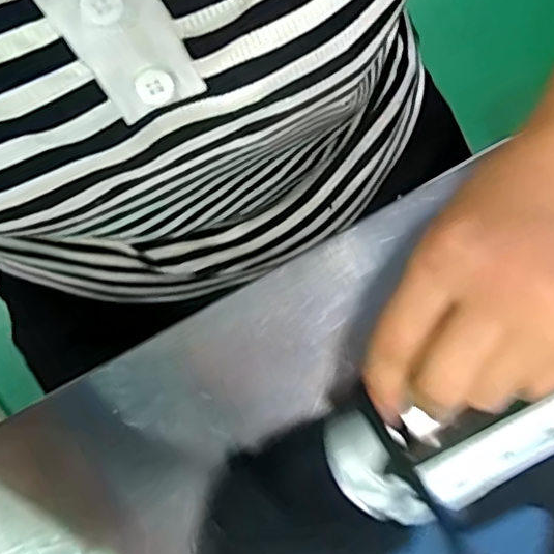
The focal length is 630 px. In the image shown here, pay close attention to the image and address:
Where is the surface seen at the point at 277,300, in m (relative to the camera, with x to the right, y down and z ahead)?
(0.001, 0.015, 0.425)

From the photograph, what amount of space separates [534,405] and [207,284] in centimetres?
24.1

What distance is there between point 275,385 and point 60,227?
0.19m

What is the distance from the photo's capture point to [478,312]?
22.0cm

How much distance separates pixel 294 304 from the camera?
0.42 meters

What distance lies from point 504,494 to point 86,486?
0.23m

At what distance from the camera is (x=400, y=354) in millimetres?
240

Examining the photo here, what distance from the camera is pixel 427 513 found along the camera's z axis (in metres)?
0.24

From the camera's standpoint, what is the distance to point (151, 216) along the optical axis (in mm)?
281

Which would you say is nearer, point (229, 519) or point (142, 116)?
point (142, 116)

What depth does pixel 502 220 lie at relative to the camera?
22.6cm

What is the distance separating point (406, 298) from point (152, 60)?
0.400 ft

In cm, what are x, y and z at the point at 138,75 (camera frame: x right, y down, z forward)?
(-4.2, -6.2, 19.6)

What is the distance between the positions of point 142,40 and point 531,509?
0.712 feet

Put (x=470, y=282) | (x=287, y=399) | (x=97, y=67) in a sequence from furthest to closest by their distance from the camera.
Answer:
(x=287, y=399)
(x=470, y=282)
(x=97, y=67)

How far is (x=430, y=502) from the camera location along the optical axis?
0.24 meters

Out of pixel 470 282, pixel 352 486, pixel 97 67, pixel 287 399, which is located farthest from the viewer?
pixel 287 399

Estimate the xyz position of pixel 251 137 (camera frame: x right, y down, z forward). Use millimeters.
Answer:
(-10, -53, 237)

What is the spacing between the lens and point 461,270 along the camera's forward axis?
22.3 centimetres

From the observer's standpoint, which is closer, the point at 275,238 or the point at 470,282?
the point at 470,282

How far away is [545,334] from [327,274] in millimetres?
209

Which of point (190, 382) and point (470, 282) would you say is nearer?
point (470, 282)

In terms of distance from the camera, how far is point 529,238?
0.22 m
